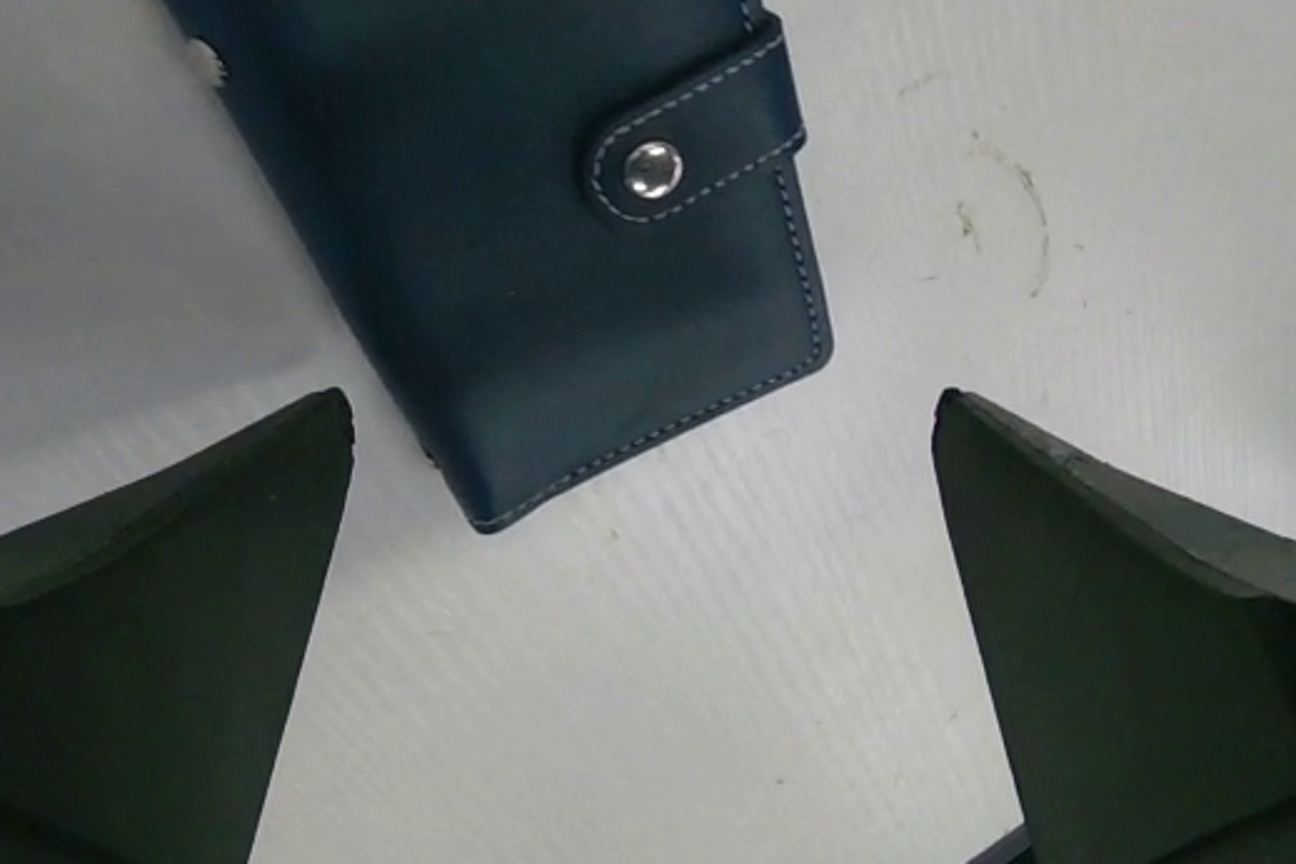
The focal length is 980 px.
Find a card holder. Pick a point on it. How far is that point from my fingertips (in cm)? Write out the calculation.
Where the fingertips would meet: pixel (626, 414), depth: about 14.9 cm
Card holder: pixel (480, 28), depth: about 13.7 cm
Ahead = object depth - fingertip depth = 13.7 - 14.9 = -1.2 cm
Right of the fingertips: about -2.0 cm
Down from the fingertips: about -5.5 cm
Total distance = sqrt(ahead^2 + right^2 + down^2) = sqrt((-1.2)^2 + (-2.0)^2 + (-5.5)^2) = 6.0 cm
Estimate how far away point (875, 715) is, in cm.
26.5
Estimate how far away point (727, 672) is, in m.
0.234
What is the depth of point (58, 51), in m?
0.126
